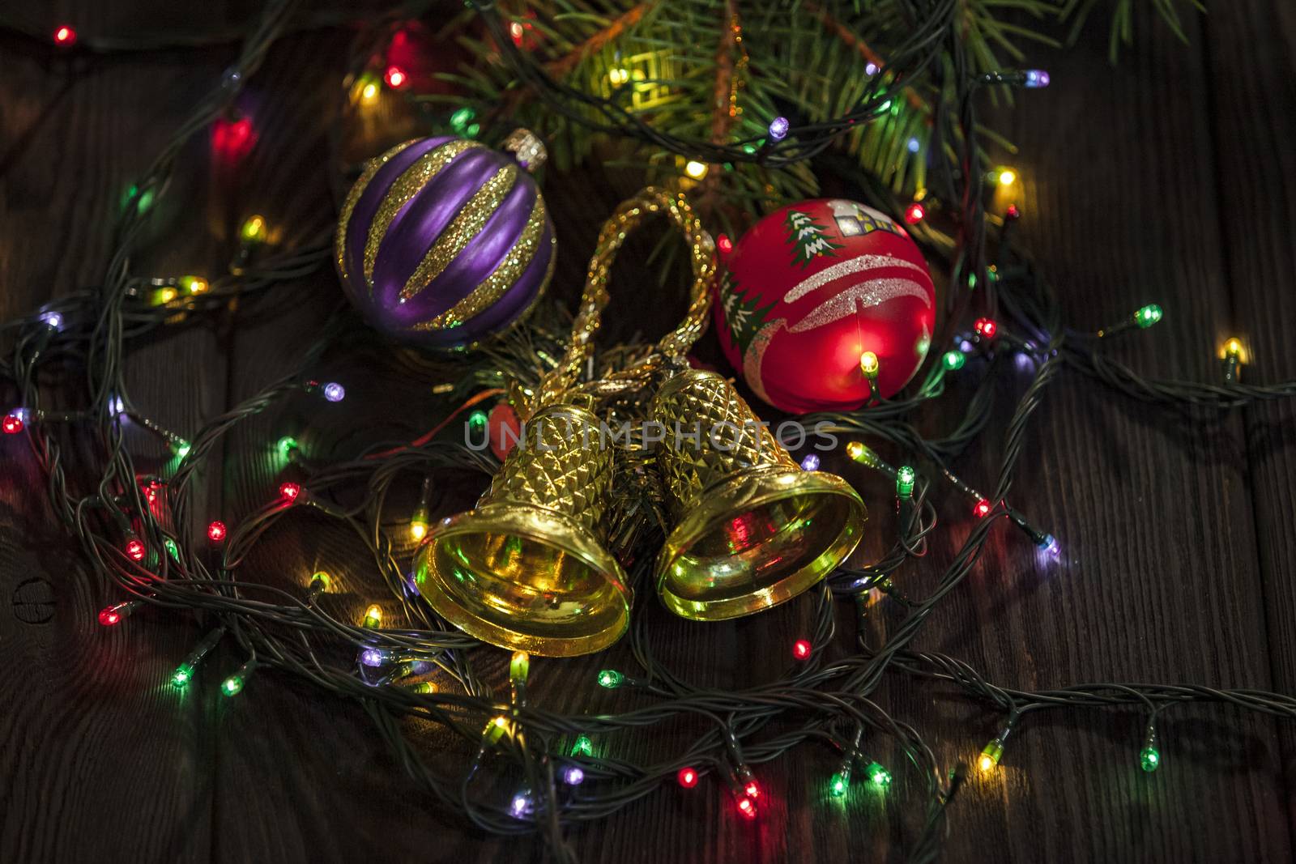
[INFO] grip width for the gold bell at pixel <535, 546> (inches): 2.1
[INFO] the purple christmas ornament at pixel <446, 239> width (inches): 2.5
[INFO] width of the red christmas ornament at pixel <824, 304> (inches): 2.5
